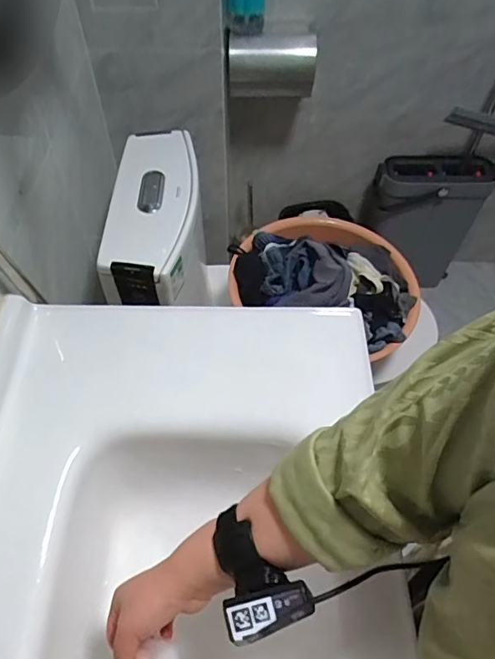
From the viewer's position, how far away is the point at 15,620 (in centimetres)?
46.4

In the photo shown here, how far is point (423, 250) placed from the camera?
1658 millimetres

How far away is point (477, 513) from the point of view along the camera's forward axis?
27.0cm

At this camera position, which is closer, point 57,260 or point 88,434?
point 88,434

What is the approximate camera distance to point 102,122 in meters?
1.072

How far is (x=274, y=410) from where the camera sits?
0.671m

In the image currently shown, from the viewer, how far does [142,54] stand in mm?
986

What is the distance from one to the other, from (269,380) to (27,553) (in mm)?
363

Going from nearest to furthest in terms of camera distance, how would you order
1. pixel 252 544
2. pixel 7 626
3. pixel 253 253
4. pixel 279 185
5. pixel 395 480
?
pixel 395 480 → pixel 252 544 → pixel 7 626 → pixel 253 253 → pixel 279 185

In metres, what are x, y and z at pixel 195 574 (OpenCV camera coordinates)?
(-0.044, 0.207, 0.390)

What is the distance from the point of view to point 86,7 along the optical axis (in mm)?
903

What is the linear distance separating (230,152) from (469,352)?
123.5cm

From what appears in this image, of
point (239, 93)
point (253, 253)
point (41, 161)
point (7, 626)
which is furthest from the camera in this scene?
point (239, 93)

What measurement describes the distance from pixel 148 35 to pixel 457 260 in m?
1.395

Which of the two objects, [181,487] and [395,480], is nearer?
[395,480]

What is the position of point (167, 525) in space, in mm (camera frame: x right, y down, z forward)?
(-105, 257, 606)

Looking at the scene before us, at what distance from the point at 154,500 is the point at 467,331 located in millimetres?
442

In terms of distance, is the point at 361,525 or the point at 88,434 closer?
the point at 361,525

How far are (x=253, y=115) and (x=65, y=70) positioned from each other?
55.7 centimetres

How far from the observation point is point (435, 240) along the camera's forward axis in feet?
5.325

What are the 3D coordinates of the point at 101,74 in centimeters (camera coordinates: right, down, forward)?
(-30.7, -53.2, 100.3)

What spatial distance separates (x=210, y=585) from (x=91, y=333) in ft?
1.215

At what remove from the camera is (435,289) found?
182.8 cm
